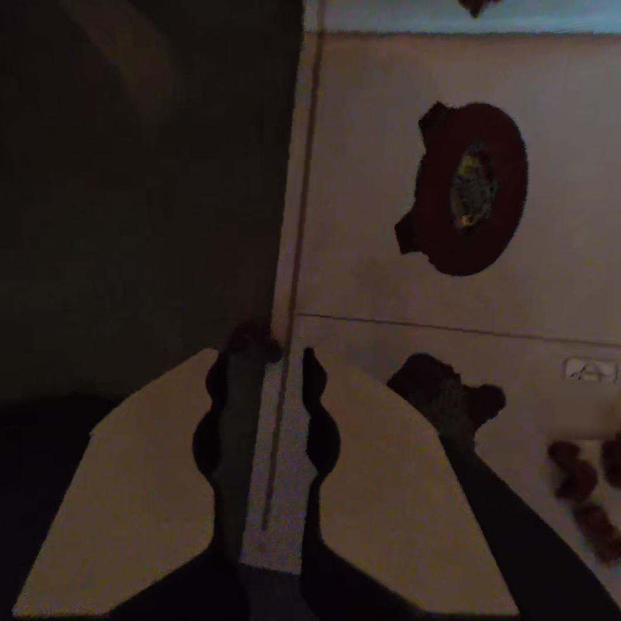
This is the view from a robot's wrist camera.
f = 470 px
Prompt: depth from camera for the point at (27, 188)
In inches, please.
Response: 7.5 inches

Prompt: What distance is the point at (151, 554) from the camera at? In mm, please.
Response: 63 millimeters

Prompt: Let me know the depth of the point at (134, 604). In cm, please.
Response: 5.6 centimeters

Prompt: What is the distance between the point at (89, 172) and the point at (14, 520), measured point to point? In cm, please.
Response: 15.4 centimeters

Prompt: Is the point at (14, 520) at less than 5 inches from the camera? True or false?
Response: true

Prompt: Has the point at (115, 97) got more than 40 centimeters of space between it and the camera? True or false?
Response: false

